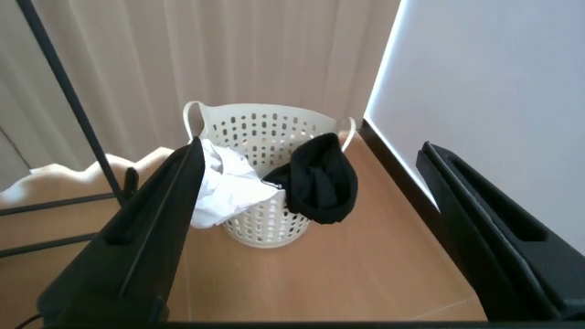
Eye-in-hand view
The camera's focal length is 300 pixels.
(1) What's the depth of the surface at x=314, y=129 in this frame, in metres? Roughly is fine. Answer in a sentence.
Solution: The distance from the camera to the surface at x=314, y=129 is 0.96 m.
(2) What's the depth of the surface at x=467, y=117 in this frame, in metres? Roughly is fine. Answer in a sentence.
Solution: The distance from the camera to the surface at x=467, y=117 is 0.86 m.
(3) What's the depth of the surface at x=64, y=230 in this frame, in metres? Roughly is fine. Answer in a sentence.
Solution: The distance from the camera to the surface at x=64, y=230 is 0.93 m.
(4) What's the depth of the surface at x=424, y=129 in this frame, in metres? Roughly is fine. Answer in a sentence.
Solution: The distance from the camera to the surface at x=424, y=129 is 1.03 m.
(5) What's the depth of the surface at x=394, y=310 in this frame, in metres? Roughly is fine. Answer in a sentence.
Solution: The distance from the camera to the surface at x=394, y=310 is 0.84 m.
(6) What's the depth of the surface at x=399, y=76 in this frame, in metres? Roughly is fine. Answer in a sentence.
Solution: The distance from the camera to the surface at x=399, y=76 is 1.11 m.
